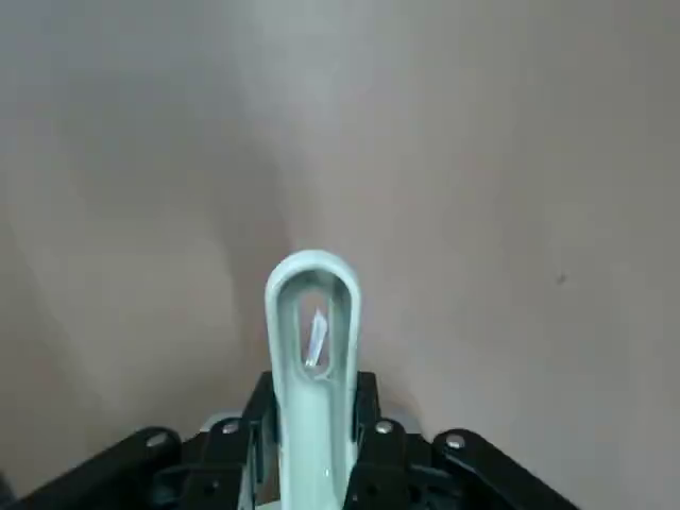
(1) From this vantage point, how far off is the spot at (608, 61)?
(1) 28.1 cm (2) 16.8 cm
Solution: 1
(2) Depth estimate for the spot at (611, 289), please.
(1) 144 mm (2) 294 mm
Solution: 2
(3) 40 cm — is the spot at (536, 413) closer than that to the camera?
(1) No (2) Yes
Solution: 2
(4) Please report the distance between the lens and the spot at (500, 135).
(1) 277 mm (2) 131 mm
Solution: 1
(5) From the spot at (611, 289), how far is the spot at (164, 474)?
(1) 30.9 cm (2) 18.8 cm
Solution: 1
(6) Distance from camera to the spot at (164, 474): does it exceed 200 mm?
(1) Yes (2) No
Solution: 2
